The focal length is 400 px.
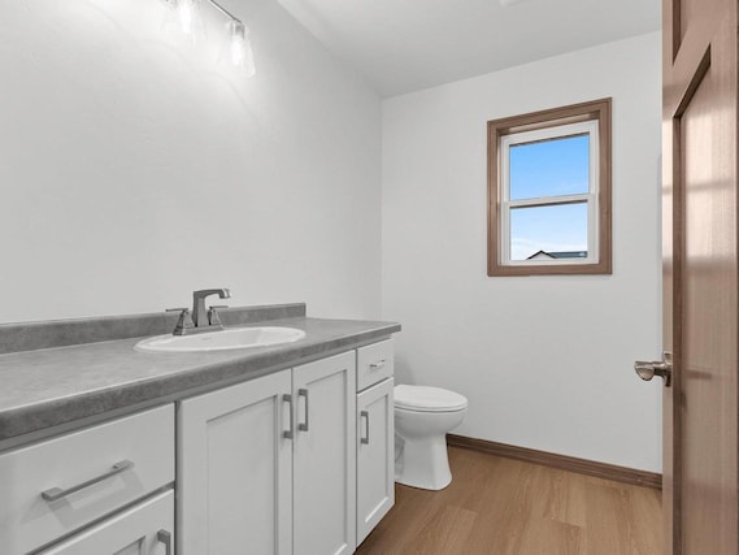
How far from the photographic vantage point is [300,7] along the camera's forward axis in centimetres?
199

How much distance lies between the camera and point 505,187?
2574 millimetres

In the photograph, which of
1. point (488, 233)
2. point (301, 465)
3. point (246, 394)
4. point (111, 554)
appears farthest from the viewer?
point (488, 233)

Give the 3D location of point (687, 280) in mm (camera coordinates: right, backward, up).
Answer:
(549, -674, -5)

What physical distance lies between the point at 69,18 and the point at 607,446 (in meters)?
2.93

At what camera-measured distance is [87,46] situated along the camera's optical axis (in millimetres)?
1247

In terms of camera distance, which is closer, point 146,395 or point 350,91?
point 146,395

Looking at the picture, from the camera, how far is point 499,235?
8.37 ft

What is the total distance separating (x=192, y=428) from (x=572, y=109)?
2.46 meters

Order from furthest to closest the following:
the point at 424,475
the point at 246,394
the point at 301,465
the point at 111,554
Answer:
the point at 424,475 > the point at 301,465 > the point at 246,394 > the point at 111,554

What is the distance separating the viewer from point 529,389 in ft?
7.86

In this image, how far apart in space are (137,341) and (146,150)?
0.65m

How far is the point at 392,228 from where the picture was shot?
2857 millimetres

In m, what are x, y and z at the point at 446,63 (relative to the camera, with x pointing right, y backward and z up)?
(0.47, -2.43, 1.30)

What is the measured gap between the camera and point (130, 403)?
744 mm

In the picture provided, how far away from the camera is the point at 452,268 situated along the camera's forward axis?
264 cm

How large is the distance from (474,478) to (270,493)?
1460 mm

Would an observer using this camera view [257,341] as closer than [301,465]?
No

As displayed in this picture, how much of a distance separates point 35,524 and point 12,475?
0.09 meters

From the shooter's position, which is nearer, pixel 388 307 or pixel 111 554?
pixel 111 554

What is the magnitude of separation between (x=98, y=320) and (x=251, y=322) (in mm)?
619

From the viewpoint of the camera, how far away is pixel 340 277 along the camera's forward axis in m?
2.44

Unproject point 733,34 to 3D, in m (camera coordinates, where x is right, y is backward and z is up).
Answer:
(0.39, -0.41, 0.26)
